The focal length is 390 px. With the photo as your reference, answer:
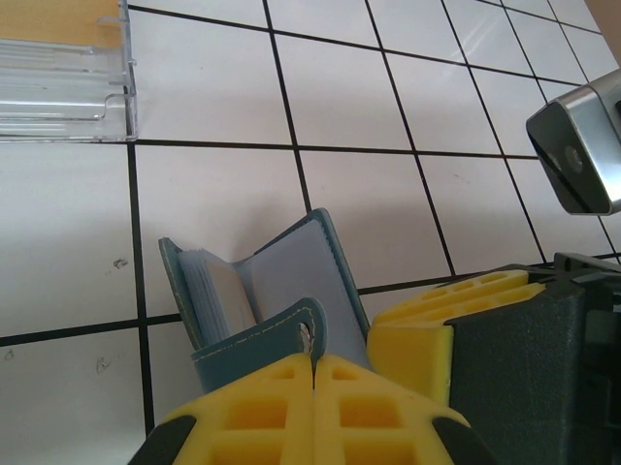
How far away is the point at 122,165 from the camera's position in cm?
20.5

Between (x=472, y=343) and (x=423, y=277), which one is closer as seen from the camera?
(x=472, y=343)

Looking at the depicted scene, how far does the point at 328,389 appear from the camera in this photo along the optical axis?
0.240 feet

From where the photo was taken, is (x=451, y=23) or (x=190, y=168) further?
(x=451, y=23)

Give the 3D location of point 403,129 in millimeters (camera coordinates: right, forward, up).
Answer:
(74, 299, 82)

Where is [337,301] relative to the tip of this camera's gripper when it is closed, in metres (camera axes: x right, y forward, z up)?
(0.010, 0.060, 0.007)

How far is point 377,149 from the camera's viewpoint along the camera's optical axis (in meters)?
0.28

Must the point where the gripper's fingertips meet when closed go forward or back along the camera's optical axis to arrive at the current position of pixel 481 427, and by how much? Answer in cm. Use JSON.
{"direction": "forward", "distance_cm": 2.0}

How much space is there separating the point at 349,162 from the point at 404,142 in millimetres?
56

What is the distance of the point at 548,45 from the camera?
44.5 cm

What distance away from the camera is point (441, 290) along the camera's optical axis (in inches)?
6.33

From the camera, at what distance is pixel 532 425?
0.11 meters

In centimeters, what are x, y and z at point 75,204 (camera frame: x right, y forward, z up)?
(-11.6, 18.9, 1.5)

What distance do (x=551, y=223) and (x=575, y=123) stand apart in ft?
0.81

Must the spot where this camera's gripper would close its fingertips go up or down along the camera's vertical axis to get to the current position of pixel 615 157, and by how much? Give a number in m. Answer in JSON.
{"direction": "up", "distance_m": 0.058}

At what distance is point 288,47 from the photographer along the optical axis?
0.928ft

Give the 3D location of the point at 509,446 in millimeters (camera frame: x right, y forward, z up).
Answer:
(59, 112, -62)

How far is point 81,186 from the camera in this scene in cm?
19.3

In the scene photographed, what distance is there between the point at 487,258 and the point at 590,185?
0.17 metres

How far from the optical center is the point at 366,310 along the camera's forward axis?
0.755ft

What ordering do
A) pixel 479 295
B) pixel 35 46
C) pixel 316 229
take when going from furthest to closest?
pixel 35 46 → pixel 316 229 → pixel 479 295

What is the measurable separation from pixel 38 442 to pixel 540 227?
360 millimetres

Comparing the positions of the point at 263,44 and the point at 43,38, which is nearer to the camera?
the point at 43,38

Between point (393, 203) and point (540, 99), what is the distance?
0.25m

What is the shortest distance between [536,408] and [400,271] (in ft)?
0.47

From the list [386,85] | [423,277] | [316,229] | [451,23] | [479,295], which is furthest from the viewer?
[451,23]

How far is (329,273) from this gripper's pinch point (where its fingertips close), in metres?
0.07
